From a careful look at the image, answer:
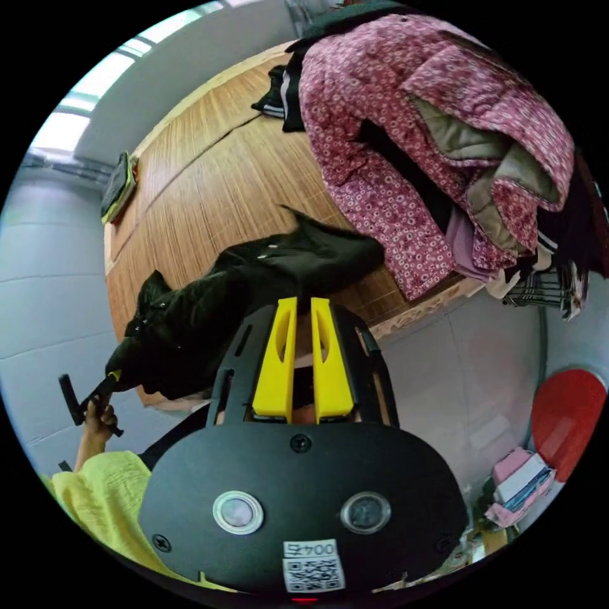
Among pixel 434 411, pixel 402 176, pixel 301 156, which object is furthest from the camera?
pixel 434 411

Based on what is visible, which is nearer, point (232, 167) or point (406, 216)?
point (406, 216)

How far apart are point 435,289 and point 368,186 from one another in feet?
0.74

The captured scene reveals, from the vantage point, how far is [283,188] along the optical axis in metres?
0.34

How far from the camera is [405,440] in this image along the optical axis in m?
0.04

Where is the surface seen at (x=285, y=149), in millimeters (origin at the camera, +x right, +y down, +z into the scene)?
(-50, -385, 324)

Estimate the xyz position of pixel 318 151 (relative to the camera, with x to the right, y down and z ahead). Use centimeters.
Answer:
(2.0, -26.6, 22.9)

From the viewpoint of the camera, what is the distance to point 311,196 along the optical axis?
326mm

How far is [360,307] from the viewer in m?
0.32

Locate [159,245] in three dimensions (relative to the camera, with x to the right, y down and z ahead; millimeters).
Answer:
(-469, -202, 429)

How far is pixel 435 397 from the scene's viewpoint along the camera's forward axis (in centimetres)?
78.3

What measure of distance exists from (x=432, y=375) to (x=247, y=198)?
111.6 cm

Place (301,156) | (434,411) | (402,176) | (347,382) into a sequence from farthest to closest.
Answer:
(434,411)
(301,156)
(402,176)
(347,382)

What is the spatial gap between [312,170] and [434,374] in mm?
1051

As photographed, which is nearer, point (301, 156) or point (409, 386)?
point (301, 156)

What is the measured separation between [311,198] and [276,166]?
0.13m

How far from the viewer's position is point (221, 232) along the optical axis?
1.229 feet

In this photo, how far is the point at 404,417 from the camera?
833mm

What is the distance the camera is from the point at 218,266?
360 millimetres

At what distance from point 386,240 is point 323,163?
0.587ft

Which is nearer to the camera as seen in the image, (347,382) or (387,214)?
(347,382)

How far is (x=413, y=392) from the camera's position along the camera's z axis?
0.81 meters

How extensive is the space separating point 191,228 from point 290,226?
0.29m
